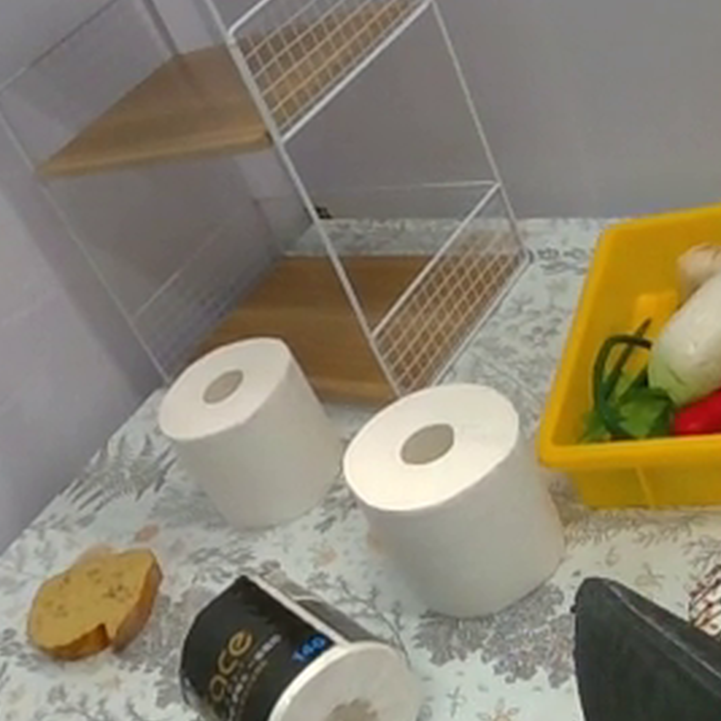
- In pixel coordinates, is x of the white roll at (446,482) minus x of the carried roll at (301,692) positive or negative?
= positive
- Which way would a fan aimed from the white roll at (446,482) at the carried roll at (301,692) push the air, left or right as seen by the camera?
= left
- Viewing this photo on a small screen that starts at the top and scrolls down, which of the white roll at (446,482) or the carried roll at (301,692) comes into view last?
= the carried roll
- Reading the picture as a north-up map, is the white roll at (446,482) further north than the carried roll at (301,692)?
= yes
